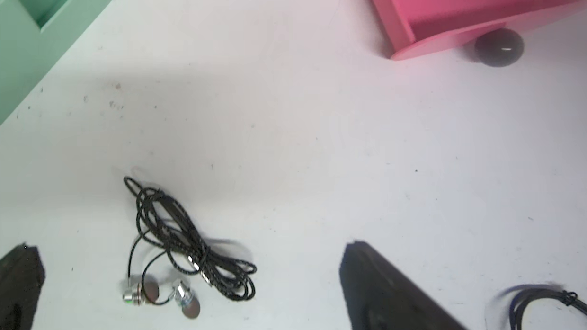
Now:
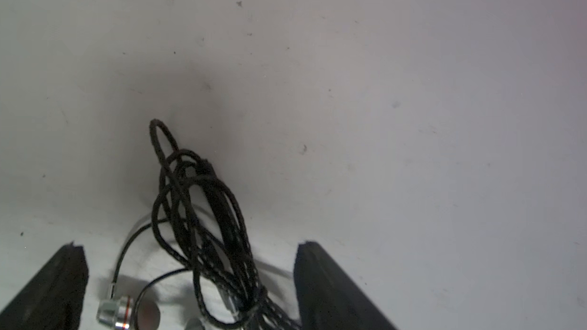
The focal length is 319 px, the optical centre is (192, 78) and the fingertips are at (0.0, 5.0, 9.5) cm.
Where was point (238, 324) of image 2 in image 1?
[198, 270]
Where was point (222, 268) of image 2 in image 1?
[183, 244]
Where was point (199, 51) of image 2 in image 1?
[142, 137]
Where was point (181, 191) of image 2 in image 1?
[148, 206]
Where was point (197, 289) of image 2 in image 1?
[172, 260]
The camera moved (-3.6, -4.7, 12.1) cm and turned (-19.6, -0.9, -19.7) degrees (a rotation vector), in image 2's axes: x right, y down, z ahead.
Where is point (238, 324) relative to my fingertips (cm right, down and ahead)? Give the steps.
In image 1: (198, 270)
Lens distortion: small
Without the rotation = (198, 270) rotated by (19.6, 0.9, 19.7) degrees = (162, 137)
Shift in y = 137 − 324 = -187 px
Pixels from centre = 137 − 78 = 59 px
Depth = (focal length × move down − pixels from centre × move ahead) / shift = (319 × (-4.7) − 59 × 12.1) / (-187) = (-1499.3 − 713.9) / (-187) = -2213.2 / (-187) = 11.8 cm
Right of the camera ≈ 1.7 cm
Down from the camera ≈ 8.5 cm
From the fingertips = (right, down, depth) − fingertips = (1.7, 8.5, 11.8) − (0.0, 5.0, 9.5) = (1.7, 3.5, 2.3) cm
Is that point where the fingertips would close? no
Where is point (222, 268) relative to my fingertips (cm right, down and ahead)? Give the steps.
In image 1: (183, 244)
Lens distortion: small
Without the rotation = (183, 244) rotated by (19.6, 0.9, 19.7) degrees = (156, 114)
Shift in y = 114 − 268 = -154 px
Pixels from centre = 114 − 78 = 36 px
Depth = (focal length × move down − pixels from centre × move ahead) / shift = (319 × (-4.7) − 36 × 12.1) / (-154) = (-1499.3 − 435.6) / (-154) = -1934.9 / (-154) = 12.6 cm
Right of the camera ≈ 1.2 cm
Down from the camera ≈ 7.0 cm
From the fingertips = (right, down, depth) − fingertips = (1.2, 7.0, 12.6) − (0.0, 5.0, 9.5) = (1.2, 2.0, 3.1) cm
Is that point where the fingertips would close? no
